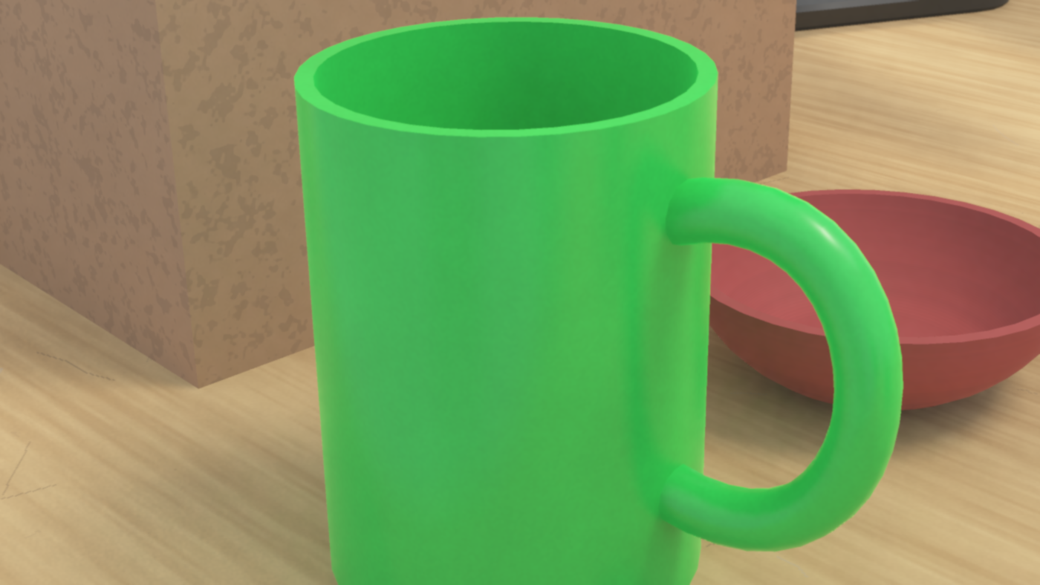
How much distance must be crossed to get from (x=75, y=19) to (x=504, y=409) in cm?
15.5

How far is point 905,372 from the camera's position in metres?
0.30

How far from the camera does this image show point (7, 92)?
1.232 ft

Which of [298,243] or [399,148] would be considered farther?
[298,243]

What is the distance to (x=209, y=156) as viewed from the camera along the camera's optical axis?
328mm

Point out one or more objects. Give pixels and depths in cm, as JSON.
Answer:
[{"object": "mug", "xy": [552, 309], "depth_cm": 23.2}]

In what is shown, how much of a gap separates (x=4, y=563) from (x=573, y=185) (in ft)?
0.43

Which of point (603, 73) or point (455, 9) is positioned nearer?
point (603, 73)

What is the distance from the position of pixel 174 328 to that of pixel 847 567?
0.506 ft

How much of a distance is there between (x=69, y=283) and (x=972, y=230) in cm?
21.3

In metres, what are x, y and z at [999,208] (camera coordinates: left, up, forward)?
(-0.132, 0.023, 0.435)

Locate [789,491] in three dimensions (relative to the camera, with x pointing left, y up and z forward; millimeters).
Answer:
(-41, -31, 242)

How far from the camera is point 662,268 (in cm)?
23.9

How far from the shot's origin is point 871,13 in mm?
614

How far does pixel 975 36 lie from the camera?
59.9 centimetres

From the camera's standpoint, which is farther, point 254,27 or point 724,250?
point 724,250

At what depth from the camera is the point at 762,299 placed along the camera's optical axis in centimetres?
36.2

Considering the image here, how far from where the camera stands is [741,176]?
45.2 centimetres
